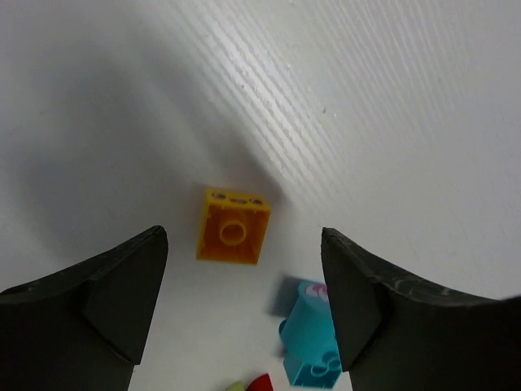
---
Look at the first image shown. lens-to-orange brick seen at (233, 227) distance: 15.7 cm
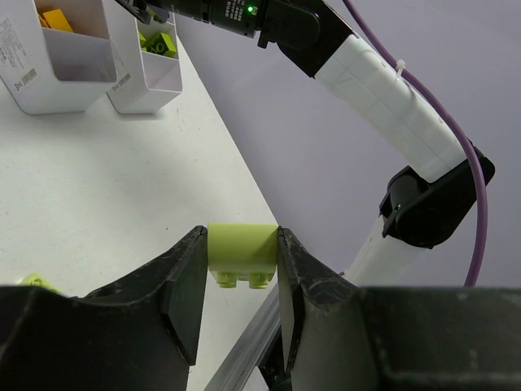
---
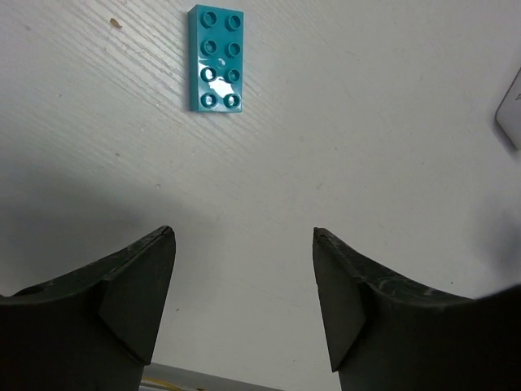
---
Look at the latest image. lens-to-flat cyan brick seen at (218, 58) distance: 20.4 cm
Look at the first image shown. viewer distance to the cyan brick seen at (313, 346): 17.5 cm
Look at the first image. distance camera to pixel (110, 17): 13.5 cm
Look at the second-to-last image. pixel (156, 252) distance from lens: 44.0 cm
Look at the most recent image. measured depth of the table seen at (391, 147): 32.0 cm
